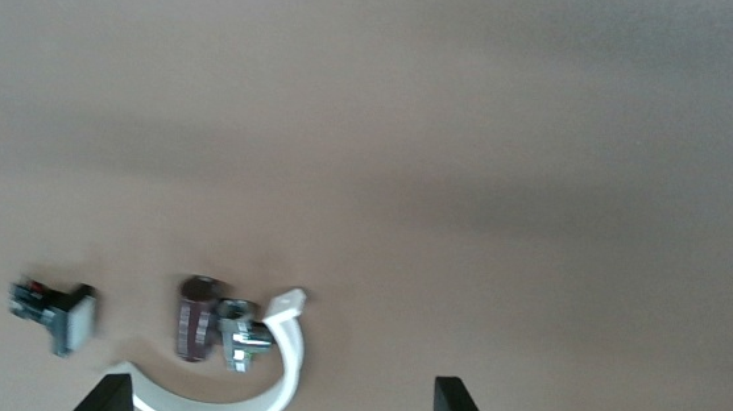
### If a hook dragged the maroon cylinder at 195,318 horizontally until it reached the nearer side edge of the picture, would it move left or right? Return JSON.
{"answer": "left"}

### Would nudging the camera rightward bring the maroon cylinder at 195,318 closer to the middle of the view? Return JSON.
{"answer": "no"}

